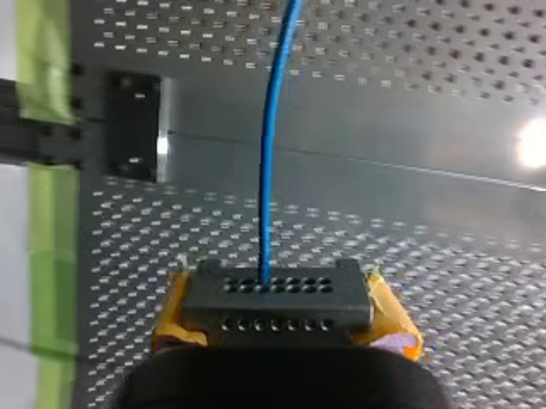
the spot at x=328, y=230 depth (from camera) (cm): 48.5
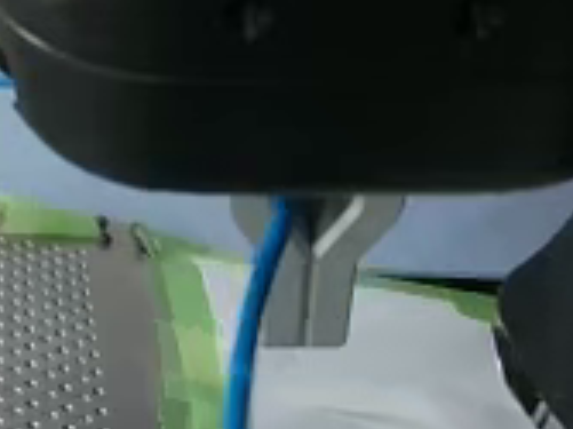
the spot at x=84, y=314 depth (from camera) (cm): 69.1
